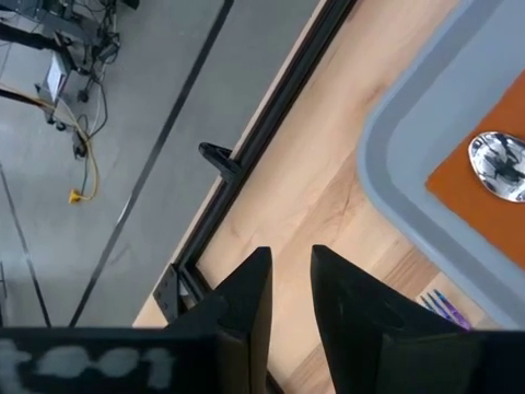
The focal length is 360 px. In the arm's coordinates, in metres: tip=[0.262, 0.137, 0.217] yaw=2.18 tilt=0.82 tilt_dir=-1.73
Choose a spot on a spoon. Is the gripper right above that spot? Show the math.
Spoon: pixel (511, 165)
Spot straight below the gripper: (445, 264)
Gap right in the picture: about 0.052 m
Gap up in the picture: about 0.064 m
Picture right, in the arm's axes = (cos(yaw), sin(yaw)) = (cos(2.18), sin(2.18)) = (-0.572, 0.820)
Picture up, in the arm's axes = (-sin(yaw), cos(yaw)) = (-0.820, -0.572)
Move = gap right * picture right + gap up * picture up = 0.052 * (-0.572, 0.820) + 0.064 * (-0.820, -0.572) = (-0.082, 0.006) m
Goal = tip + move = (0.262, 0.137) + (-0.082, 0.006) = (0.180, 0.143) m
Length of the move = sqrt((-0.082)^2 + 0.006^2) = 0.082 m
Lined up (within 0.02 m)? 0.082 >= 0.02, so no
